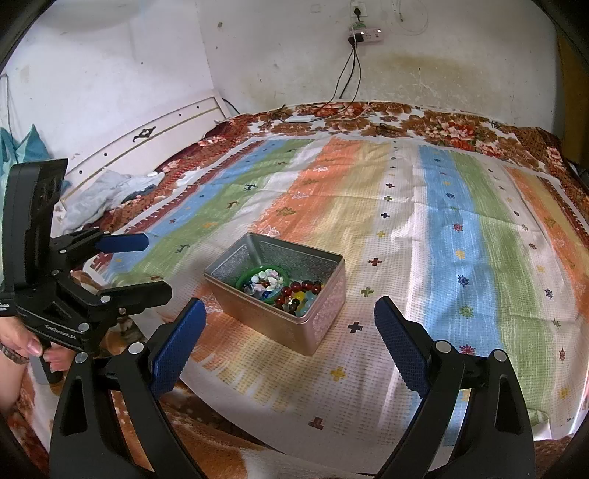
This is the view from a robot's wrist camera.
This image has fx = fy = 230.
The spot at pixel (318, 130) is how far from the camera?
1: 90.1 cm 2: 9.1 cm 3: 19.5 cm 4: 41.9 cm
1
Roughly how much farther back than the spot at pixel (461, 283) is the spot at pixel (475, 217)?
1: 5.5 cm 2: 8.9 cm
2
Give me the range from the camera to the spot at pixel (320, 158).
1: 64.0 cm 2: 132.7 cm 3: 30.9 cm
1
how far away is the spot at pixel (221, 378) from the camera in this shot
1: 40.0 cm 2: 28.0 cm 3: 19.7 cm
3
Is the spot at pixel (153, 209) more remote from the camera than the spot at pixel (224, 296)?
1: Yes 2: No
1
